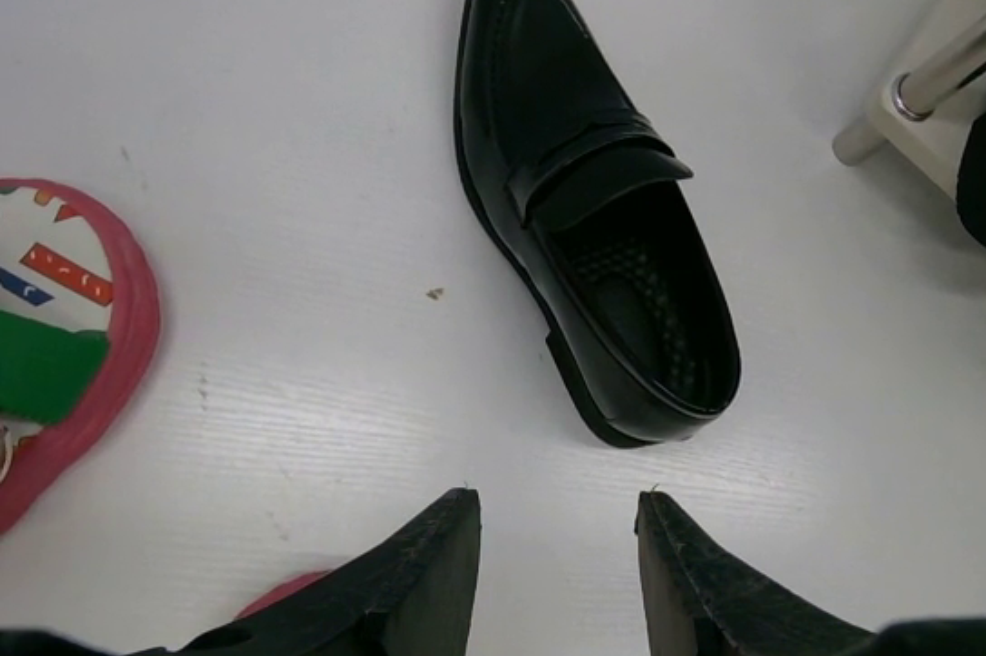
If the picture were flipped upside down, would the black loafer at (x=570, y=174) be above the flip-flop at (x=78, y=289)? no
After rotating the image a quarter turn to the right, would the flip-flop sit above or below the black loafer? above
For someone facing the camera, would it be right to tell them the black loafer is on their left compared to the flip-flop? yes
